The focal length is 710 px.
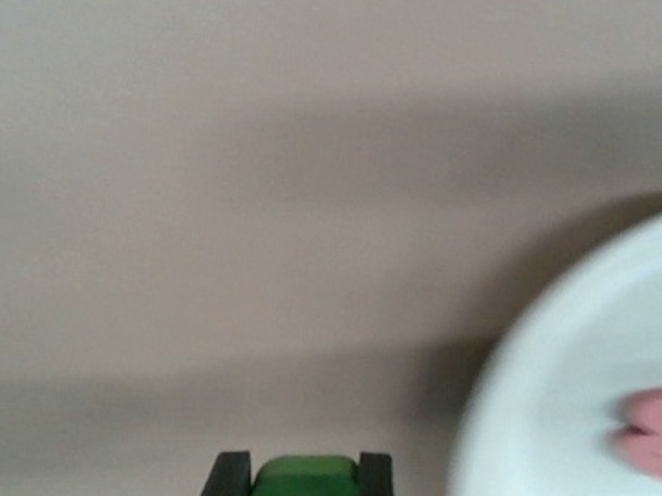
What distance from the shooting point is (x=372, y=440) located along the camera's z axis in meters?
0.249

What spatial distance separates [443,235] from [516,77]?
0.054m

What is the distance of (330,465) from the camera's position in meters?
0.146

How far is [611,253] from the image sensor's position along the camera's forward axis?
0.209m

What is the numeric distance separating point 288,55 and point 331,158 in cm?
3.3

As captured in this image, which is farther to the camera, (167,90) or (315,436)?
(315,436)

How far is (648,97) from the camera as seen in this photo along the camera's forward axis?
0.217 m

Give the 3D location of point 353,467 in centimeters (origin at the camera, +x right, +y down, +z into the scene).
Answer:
(0.5, 4.6, 14.8)

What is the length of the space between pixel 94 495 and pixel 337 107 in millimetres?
161

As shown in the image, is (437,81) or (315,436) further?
(315,436)

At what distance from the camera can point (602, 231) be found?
229 mm

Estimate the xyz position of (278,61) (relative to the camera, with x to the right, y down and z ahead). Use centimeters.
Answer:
(-1.5, -5.6, 21.1)

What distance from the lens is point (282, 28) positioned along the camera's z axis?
0.208 meters

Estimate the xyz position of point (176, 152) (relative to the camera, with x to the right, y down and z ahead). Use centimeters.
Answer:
(-4.7, -2.9, 21.8)

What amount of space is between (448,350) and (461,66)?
0.307 ft

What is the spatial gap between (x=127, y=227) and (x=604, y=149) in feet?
0.501

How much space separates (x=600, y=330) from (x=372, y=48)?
119 millimetres

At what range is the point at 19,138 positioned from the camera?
21.6 centimetres

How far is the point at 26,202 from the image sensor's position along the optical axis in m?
0.222

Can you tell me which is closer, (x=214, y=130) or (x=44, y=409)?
(x=214, y=130)

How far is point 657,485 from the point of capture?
0.834ft
